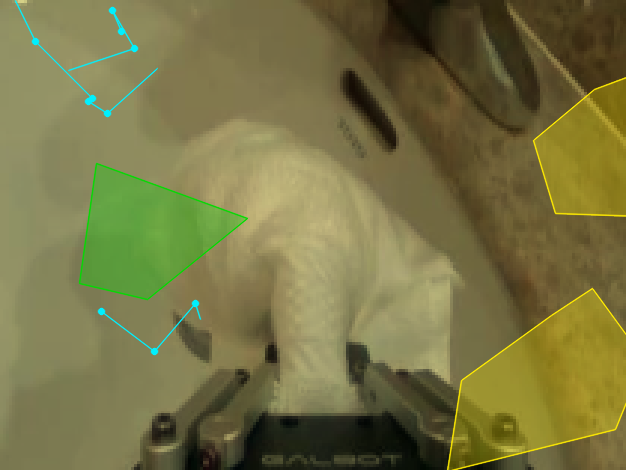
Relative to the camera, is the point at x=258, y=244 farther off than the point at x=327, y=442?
yes
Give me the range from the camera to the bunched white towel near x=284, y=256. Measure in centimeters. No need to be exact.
about 19 centimeters
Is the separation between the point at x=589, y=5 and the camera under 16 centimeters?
no
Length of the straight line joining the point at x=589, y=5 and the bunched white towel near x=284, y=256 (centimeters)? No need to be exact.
about 20 centimeters
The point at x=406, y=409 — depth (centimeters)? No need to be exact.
about 15 centimeters
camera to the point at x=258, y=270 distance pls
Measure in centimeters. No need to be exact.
about 19 centimeters
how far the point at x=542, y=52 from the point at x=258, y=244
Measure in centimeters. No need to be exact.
about 20 centimeters
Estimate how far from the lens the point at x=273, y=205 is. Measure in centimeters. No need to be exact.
about 19 centimeters
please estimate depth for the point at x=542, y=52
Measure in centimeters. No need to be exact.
about 29 centimeters
